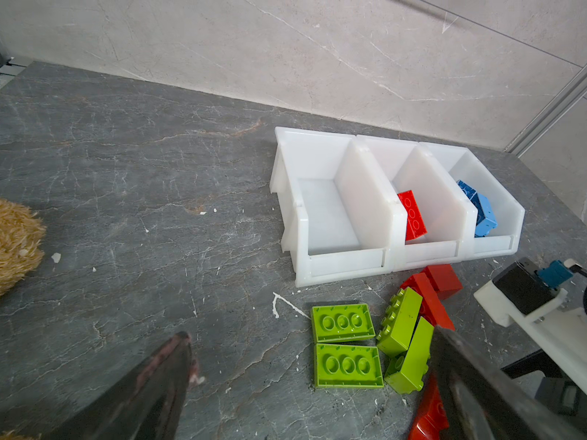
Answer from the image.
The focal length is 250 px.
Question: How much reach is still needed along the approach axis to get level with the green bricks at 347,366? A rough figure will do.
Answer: Roughly 8 centimeters.

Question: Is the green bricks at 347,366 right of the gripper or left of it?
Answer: Right.

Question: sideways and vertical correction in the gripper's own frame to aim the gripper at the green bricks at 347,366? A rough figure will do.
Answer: 3 centimeters right; 14 centimeters down.

